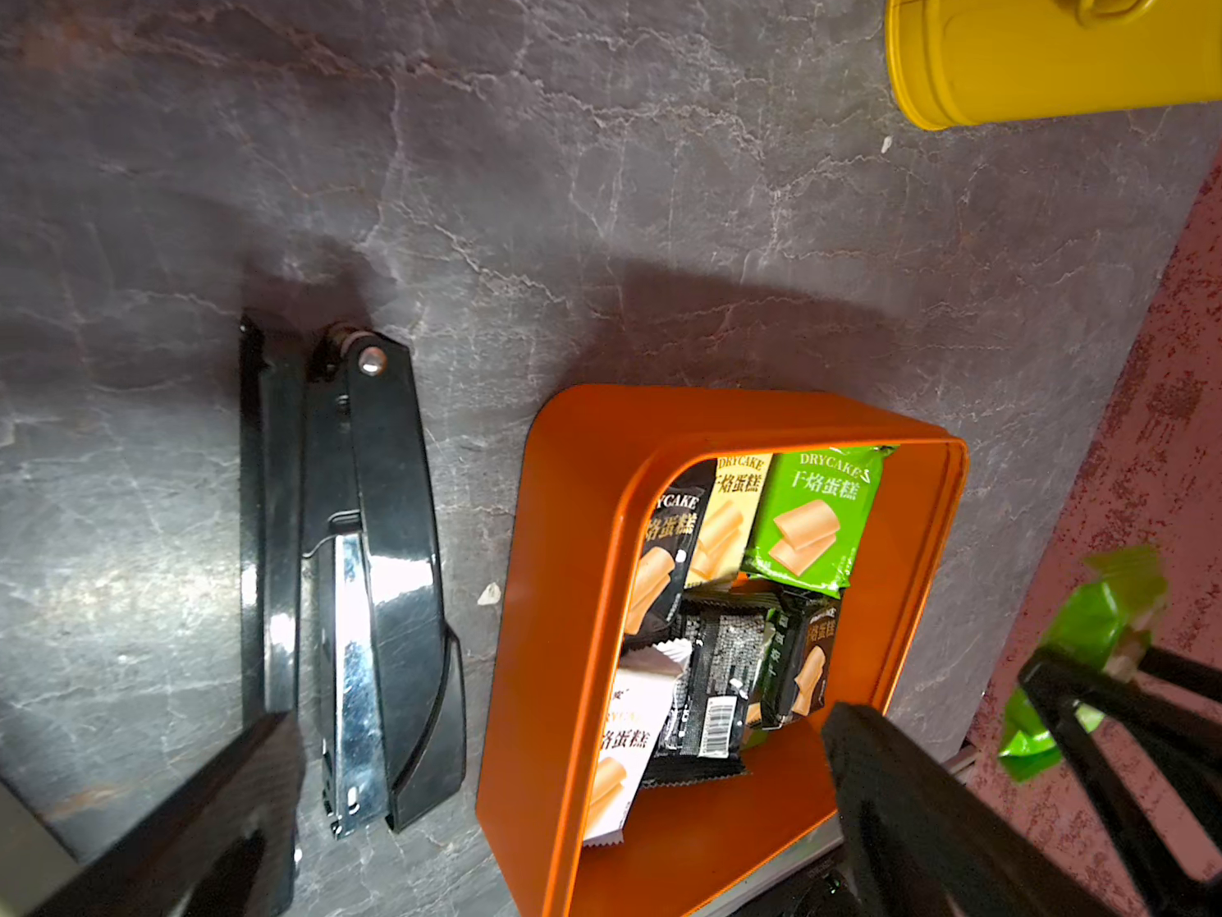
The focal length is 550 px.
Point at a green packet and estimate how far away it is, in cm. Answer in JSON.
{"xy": [821, 485], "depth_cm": 23.7}
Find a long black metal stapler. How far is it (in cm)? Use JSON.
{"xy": [334, 489], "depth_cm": 13.0}
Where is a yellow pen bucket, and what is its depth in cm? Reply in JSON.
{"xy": [1034, 24], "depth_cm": 18.0}
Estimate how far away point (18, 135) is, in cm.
10.5
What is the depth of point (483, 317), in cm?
16.5
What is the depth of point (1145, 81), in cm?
17.5
